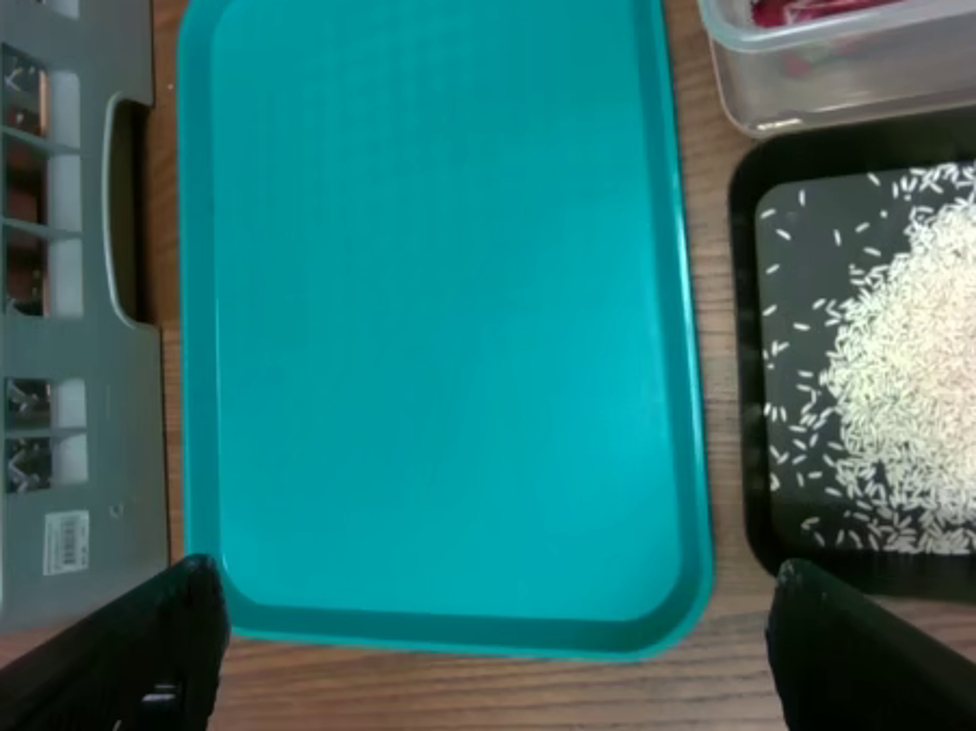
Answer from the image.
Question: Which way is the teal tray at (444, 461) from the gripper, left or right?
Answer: left

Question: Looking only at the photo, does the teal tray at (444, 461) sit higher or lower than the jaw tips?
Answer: higher

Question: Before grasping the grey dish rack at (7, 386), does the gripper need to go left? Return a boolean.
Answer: true

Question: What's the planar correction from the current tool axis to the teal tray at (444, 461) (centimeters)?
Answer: left by 2.8 cm and down by 14.5 cm

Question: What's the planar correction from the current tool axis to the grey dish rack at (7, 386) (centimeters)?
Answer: left by 25.6 cm and down by 10.3 cm

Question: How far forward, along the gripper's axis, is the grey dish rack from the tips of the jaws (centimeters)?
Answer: ~24.7 cm

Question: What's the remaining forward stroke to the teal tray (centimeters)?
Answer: ~24.3 cm

